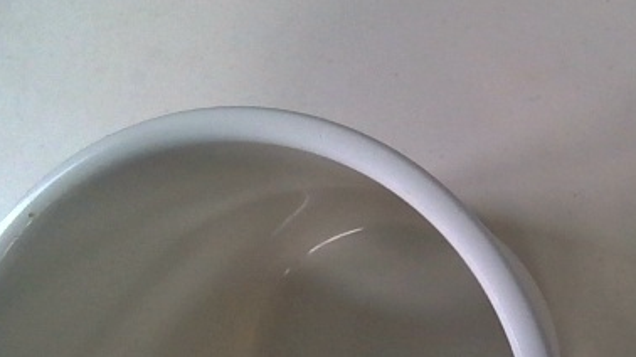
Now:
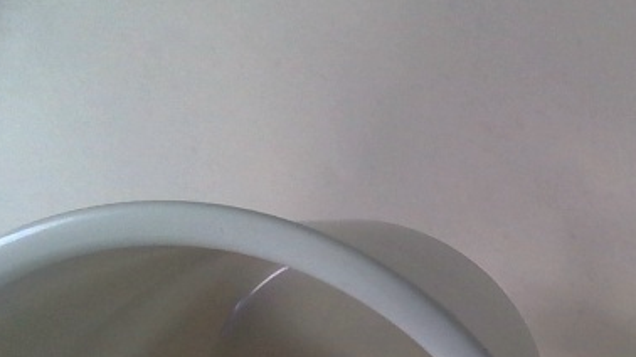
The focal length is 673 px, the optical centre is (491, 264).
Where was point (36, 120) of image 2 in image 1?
[24, 184]
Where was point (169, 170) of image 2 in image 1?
hidden
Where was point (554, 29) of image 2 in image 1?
out of view
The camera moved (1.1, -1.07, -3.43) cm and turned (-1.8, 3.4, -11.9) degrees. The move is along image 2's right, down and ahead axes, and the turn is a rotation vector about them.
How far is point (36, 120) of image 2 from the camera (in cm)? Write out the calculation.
Match in image 1: (24, 184)
Lens distortion: too large to triangulate
Estimated depth ~ 21.7 cm
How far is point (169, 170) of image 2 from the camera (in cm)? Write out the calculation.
Match in image 1: hidden, so can't triangulate
Estimated depth ~ 21.3 cm
